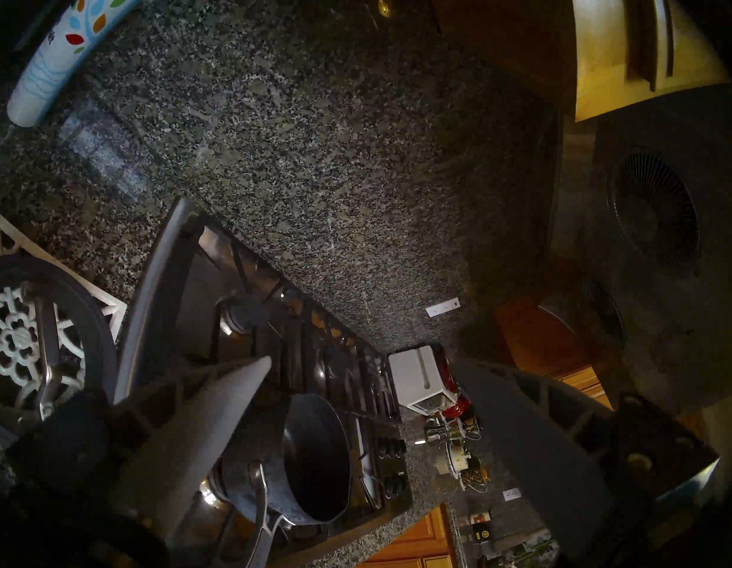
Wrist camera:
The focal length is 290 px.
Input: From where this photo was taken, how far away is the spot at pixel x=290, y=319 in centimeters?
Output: Relative to the camera, the spot at pixel x=290, y=319 sits at a depth of 56.7 cm.
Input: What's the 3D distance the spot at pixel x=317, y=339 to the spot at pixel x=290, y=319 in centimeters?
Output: The 3D distance between the spot at pixel x=317, y=339 and the spot at pixel x=290, y=319 comes to 10.0 cm.
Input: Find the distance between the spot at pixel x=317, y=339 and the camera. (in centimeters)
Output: Measured from the camera, the spot at pixel x=317, y=339 is 64.0 cm away.
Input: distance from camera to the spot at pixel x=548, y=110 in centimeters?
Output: The spot at pixel x=548, y=110 is at a depth of 43.1 cm.
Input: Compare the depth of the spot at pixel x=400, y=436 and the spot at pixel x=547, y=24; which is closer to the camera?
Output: In this photo, of the spot at pixel x=400, y=436 and the spot at pixel x=547, y=24, the one closer to the camera is the spot at pixel x=547, y=24.
